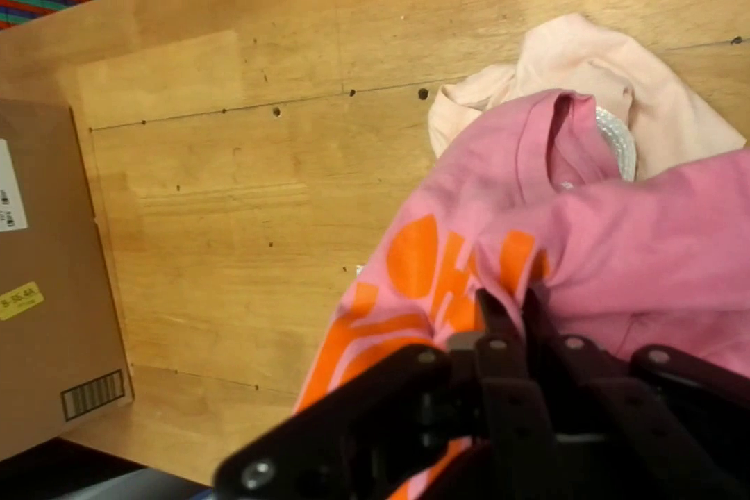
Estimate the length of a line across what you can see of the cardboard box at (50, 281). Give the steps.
Physical size ≈ 39.7 cm
Opposite edges: (50, 106), (50, 439)
Size in pixels = 439 − 106 = 333 px
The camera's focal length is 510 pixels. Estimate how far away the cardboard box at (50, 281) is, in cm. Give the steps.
Distance from the camera = focal length × physical size / size in pixels = 510 × 39.7 / 333 = 60.8 cm
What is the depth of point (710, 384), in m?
0.109
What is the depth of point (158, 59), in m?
0.559
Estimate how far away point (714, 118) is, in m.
0.328
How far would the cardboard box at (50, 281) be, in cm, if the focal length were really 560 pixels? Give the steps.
Distance from the camera = focal length × physical size / size in pixels = 560 × 39.7 / 333 = 66.8 cm
